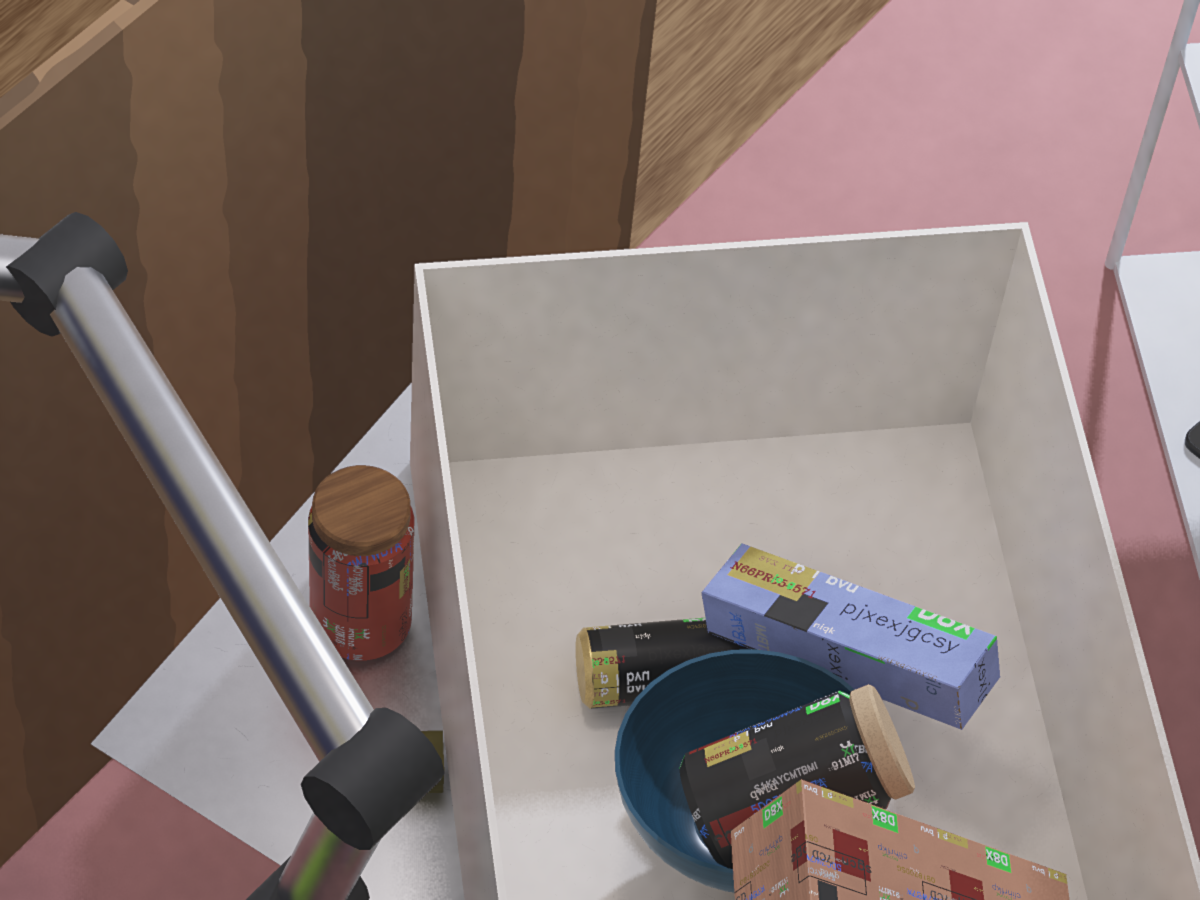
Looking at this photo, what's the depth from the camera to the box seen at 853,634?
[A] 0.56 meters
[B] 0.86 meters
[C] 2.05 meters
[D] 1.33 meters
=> C
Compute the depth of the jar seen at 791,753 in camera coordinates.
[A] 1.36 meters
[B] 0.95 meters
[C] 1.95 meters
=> C
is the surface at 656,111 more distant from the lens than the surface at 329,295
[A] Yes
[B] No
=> A
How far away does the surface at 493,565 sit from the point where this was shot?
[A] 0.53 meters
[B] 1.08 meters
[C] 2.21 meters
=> C
